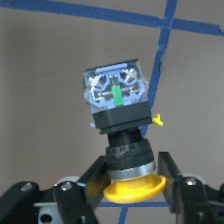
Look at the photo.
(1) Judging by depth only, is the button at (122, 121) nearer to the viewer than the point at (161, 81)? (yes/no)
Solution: Yes
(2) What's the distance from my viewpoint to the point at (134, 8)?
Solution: 19.6 cm
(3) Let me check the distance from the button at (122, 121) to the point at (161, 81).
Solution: 12.5 cm
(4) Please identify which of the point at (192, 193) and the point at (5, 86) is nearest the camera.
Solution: The point at (192, 193)
